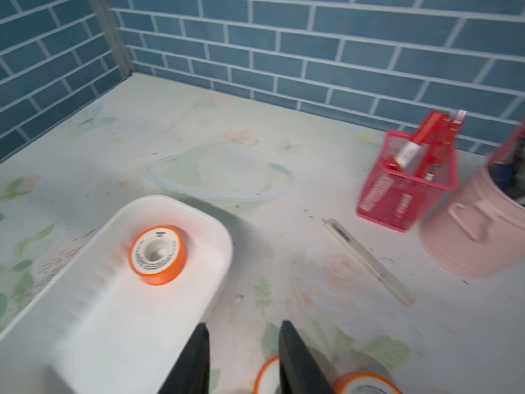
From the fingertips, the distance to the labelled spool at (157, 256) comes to 23.7 centimeters.
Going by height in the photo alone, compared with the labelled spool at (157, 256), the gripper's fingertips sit lower.
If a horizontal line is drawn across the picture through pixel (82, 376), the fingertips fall above it.
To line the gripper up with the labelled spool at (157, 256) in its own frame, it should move 11.3 centimeters to the left and 10.8 centimeters down.
